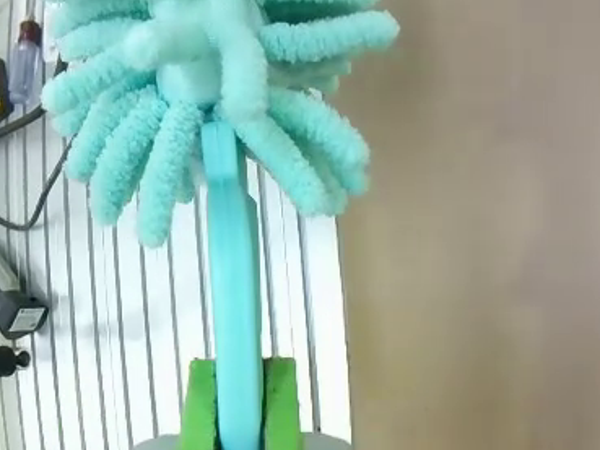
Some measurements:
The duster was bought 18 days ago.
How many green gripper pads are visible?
Two
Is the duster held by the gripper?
Yes, it is.
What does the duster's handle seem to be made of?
Plastic
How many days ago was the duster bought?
18 days ago
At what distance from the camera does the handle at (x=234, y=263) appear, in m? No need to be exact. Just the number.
0.11
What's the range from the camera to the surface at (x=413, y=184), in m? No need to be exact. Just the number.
0.26
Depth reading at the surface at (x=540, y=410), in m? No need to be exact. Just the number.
0.23
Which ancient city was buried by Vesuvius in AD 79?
Pompeii was buried when Mount Vesuvius erupted in AD 79.
